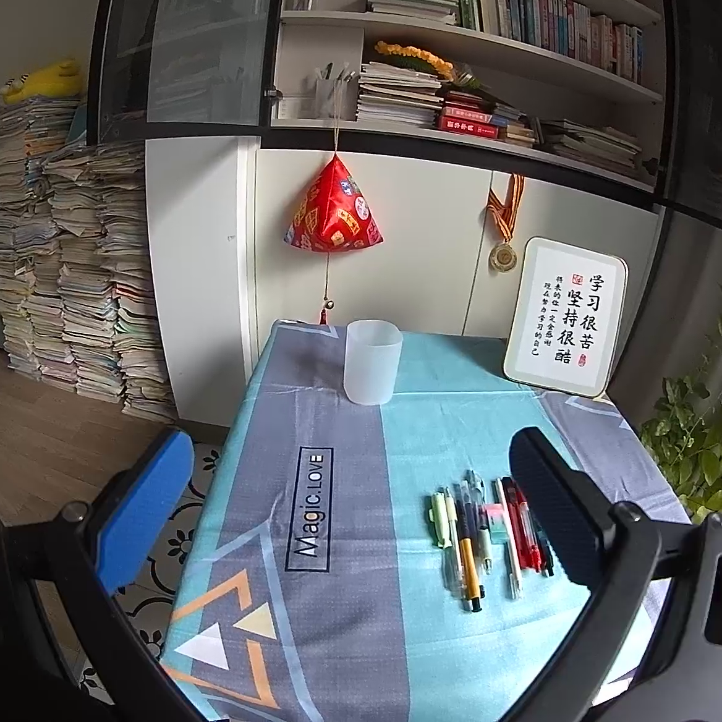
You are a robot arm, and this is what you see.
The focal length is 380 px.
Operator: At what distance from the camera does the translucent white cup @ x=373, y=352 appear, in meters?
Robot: 0.463 m
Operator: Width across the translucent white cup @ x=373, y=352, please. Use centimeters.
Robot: 6.9 cm
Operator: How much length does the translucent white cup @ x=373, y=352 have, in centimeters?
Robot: 11.5 cm
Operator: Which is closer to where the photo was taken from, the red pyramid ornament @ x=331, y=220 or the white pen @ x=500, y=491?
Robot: the white pen
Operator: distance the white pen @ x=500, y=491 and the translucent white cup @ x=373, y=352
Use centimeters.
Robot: 22.6 cm
